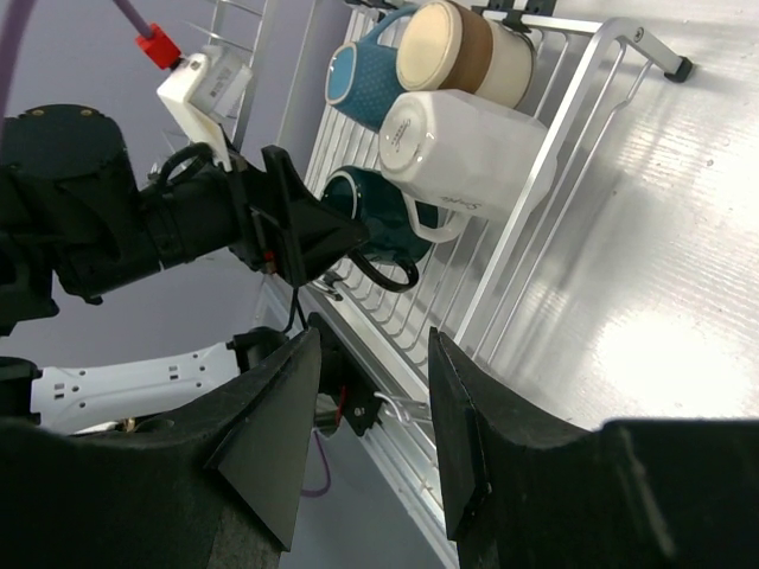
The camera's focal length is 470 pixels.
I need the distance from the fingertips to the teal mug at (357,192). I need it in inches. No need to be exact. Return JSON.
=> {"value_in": 11}
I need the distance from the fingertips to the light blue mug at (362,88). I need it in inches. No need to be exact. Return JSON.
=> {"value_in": 11}
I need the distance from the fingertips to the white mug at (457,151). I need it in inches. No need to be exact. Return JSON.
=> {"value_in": 7}
